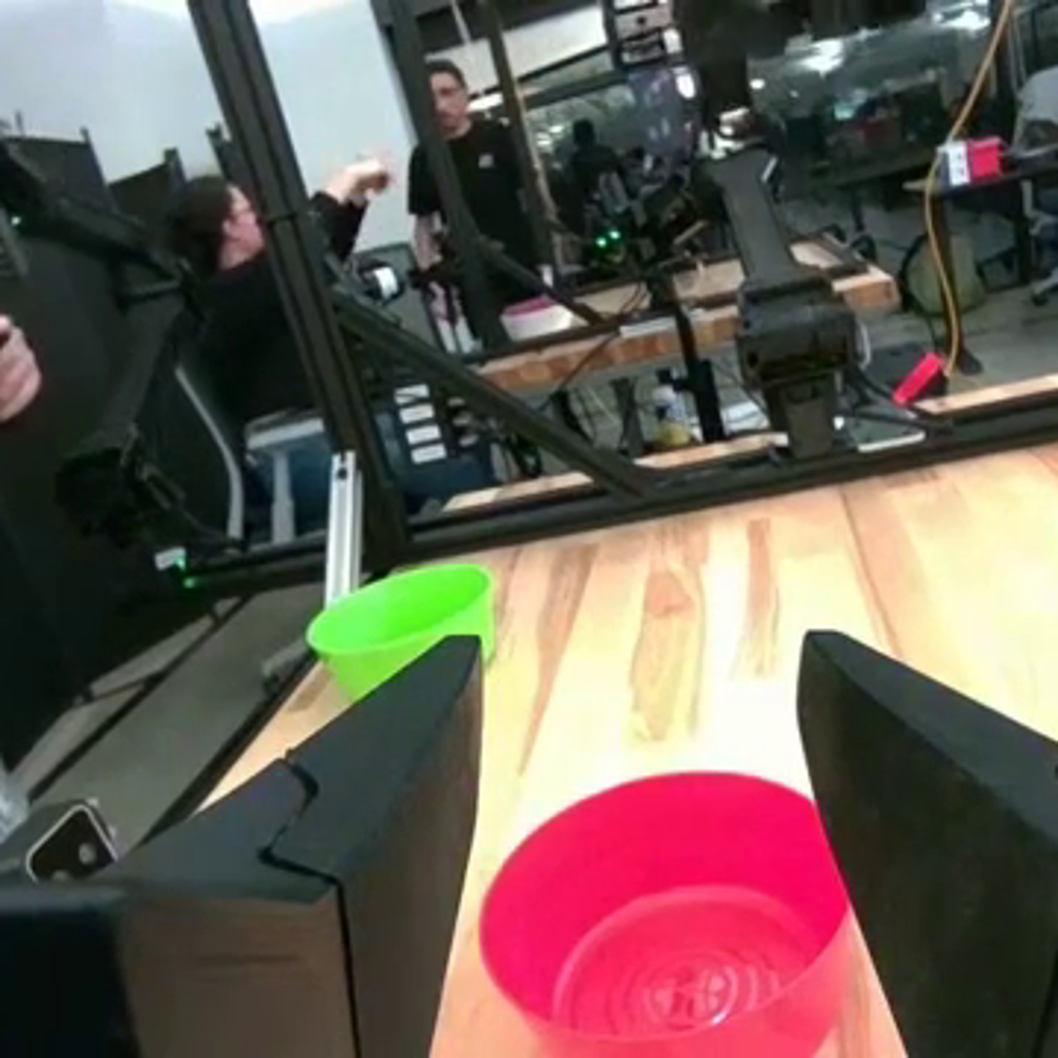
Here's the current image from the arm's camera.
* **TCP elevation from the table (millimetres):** 204
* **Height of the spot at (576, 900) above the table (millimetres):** 23
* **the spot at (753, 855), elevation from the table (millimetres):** 23
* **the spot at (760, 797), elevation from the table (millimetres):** 48
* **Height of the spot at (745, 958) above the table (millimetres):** 0
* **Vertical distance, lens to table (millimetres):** 258
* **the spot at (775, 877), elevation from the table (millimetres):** 16
